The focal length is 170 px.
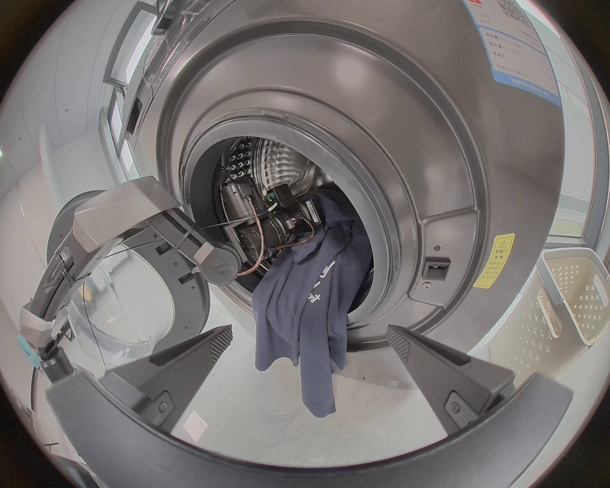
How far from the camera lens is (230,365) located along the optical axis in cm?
51.3

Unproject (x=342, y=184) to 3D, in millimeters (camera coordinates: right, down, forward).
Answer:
(27, -44, 115)

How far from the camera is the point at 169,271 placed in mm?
264

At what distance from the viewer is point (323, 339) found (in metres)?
0.229

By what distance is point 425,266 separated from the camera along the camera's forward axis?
0.124 meters

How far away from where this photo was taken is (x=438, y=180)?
0.086m

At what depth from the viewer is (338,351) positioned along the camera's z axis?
228mm

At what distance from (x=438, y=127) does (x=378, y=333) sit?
0.242 m

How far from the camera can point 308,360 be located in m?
0.231

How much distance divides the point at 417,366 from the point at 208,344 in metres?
0.106

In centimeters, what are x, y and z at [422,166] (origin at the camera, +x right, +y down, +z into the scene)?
(7.5, -5.0, 8.6)

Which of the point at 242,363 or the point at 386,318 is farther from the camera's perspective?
the point at 242,363

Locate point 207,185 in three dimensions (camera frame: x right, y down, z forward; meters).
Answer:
(-0.154, -0.091, 0.227)

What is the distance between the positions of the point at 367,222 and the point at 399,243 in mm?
32

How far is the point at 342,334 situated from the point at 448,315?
0.144 meters

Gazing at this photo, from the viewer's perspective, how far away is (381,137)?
3.49 inches

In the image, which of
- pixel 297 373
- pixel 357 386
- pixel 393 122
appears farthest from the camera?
pixel 297 373

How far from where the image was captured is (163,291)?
0.880ft

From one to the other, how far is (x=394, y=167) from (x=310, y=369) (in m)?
0.291

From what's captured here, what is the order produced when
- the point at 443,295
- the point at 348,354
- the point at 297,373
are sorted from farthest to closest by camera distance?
1. the point at 297,373
2. the point at 348,354
3. the point at 443,295

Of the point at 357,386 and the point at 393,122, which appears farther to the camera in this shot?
the point at 357,386

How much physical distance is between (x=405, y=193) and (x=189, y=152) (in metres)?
0.232

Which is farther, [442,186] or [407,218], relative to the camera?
[407,218]
